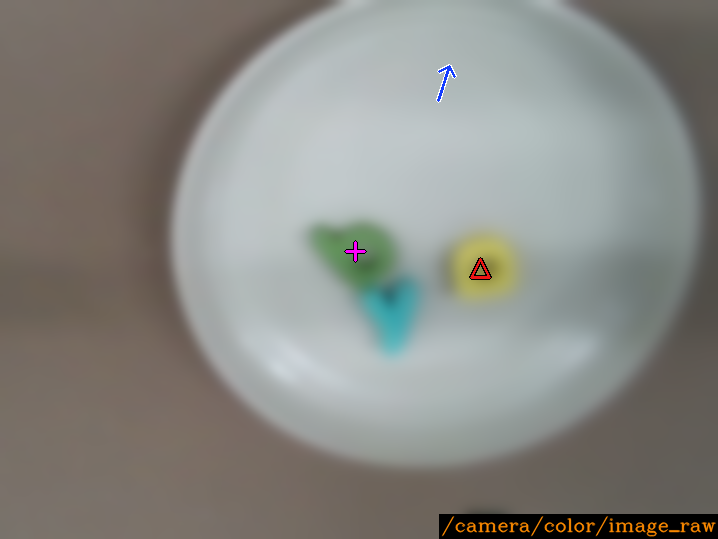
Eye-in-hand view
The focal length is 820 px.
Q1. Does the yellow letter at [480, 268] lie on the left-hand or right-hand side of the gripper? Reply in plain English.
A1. In this image, the yellow letter at [480, 268] sits on the gripper's right.

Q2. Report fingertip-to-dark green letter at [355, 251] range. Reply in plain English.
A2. From the end effector fingertips to the dark green letter at [355, 251] it is 7.1 in.

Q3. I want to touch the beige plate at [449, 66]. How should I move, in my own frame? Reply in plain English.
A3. The gripper-frame move from the fingertips to the beige plate at [449, 66] is 2.9 in to the right, 4.2 in up and 6.0 in forward.

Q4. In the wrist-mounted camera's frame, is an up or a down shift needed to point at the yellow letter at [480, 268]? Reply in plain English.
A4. To aim directly at the yellow letter at [480, 268], the end effector must shift, in its own camera frame, up.

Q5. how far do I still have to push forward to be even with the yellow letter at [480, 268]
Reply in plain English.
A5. Only counting the approach direction, the yellow letter at [480, 268] is forward of the fingertip plane by 7.0 in.

